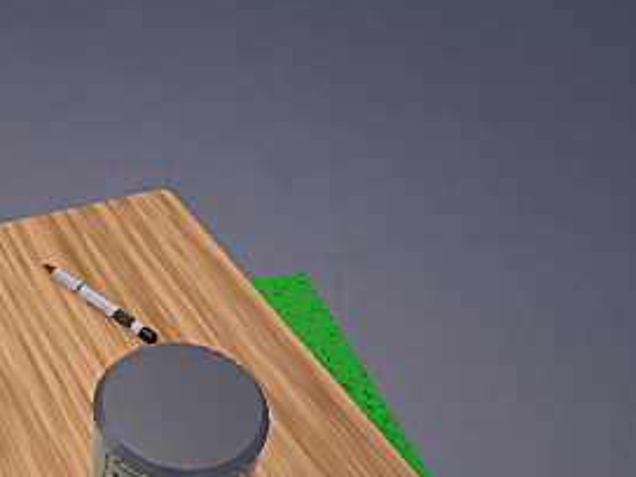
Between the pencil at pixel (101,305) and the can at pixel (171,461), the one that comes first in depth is the can.
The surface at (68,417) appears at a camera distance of 14.1 in.
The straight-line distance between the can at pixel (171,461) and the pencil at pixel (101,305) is 8.7 in.
